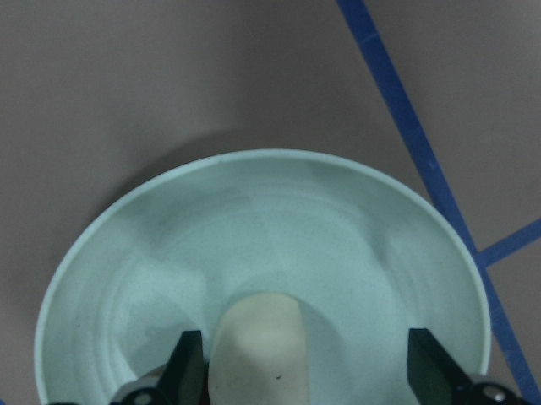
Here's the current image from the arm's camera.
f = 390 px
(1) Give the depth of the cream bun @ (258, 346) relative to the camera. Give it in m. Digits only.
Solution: 0.155
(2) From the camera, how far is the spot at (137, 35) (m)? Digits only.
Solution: 0.157
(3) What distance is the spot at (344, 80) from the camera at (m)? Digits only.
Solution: 0.168
